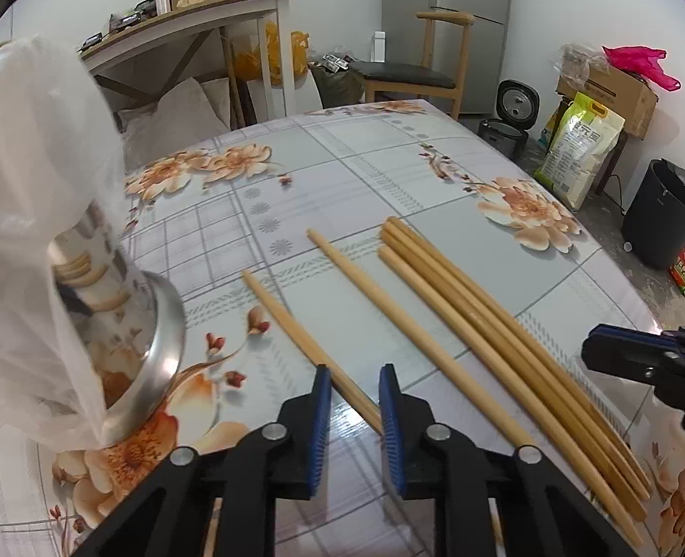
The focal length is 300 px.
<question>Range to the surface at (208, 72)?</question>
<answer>125 cm</answer>
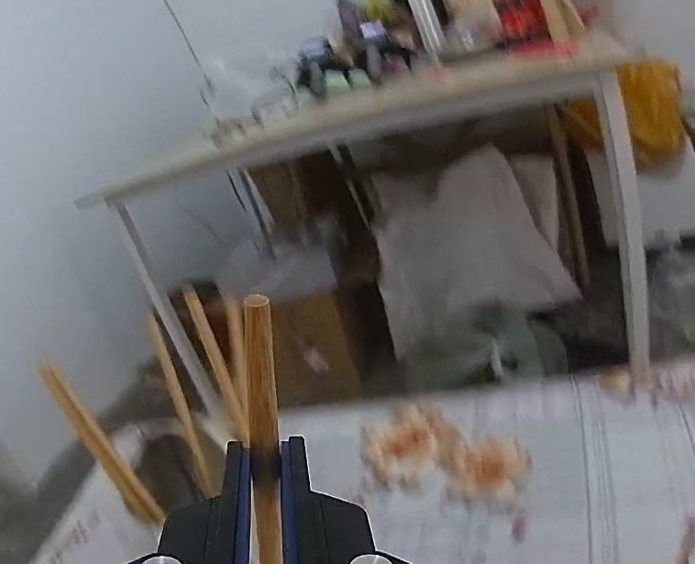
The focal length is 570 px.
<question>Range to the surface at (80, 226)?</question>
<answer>178 cm</answer>
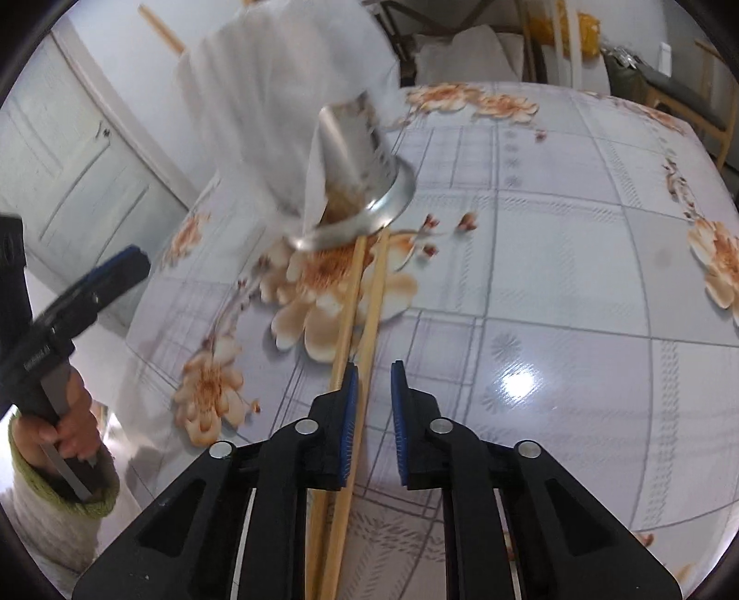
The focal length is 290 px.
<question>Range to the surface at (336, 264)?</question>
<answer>19 cm</answer>
